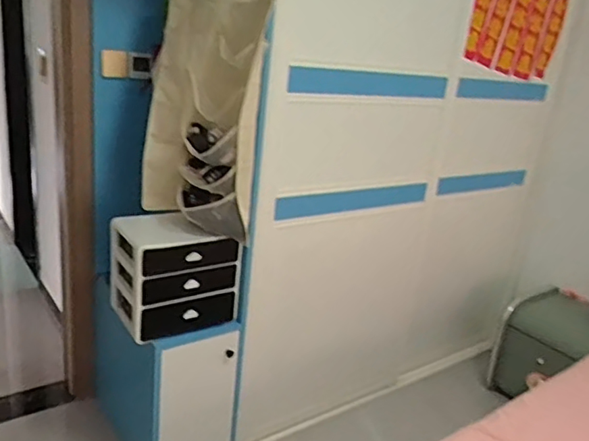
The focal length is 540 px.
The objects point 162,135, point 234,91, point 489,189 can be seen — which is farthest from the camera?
point 489,189

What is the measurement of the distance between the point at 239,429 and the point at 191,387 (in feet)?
0.992

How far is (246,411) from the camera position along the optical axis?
2.005 metres

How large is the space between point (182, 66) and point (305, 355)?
46.42 inches

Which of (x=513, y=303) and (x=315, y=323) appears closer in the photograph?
(x=315, y=323)

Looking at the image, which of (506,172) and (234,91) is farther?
(506,172)

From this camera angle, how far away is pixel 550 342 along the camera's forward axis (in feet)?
8.055

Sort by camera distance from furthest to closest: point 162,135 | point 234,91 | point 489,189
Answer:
point 489,189 > point 162,135 > point 234,91

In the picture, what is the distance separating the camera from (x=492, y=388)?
8.115 feet

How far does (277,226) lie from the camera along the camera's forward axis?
177.2 centimetres

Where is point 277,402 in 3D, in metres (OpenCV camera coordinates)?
(-0.064, 0.706, 2.083)

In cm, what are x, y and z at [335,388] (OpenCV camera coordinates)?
(16.9, 69.6, 222.6)

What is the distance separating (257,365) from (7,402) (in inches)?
39.68

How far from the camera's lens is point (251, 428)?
201.3 centimetres

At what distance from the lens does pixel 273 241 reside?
1.797 meters

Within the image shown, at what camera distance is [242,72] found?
5.055 ft

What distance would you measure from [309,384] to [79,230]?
106.8 cm

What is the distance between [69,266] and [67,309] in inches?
6.65

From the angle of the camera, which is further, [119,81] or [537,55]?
[537,55]

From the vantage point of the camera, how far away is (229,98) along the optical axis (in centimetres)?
155.5

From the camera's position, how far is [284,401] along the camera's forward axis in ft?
6.917

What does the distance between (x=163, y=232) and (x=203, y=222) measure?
0.127m

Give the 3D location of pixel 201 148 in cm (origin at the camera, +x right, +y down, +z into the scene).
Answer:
(-28.2, -21.9, 163.8)
